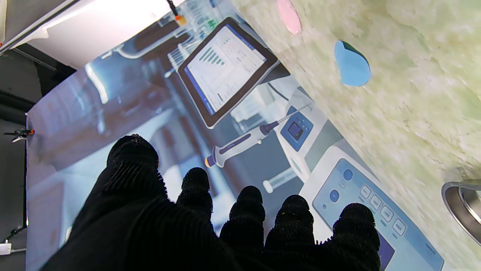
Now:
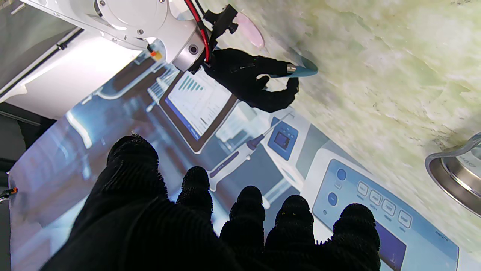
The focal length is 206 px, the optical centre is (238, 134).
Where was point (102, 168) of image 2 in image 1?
[115, 126]
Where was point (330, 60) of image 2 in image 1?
[371, 67]
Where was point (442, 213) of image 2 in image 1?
[440, 231]
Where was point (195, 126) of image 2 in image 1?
[211, 100]
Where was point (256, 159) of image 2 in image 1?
[267, 144]
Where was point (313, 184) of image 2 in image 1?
[318, 179]
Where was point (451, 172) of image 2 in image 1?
[466, 201]
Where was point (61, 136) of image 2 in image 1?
[79, 87]
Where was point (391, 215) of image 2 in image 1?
[387, 221]
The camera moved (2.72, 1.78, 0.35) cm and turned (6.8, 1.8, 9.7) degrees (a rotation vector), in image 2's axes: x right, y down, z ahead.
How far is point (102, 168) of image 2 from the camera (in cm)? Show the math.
In image 1: (115, 126)
Lens distortion: small
Corrected for the turn = (115, 126) rotated by (-6.8, -1.8, -9.7) degrees = (107, 172)
Shift in x = 107 - 102 = 5 px, too small to triangulate
Depth ≈ 90.1 cm
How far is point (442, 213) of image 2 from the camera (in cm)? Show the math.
In image 1: (440, 231)
Lens distortion: too large to triangulate
Depth ≈ 37.3 cm
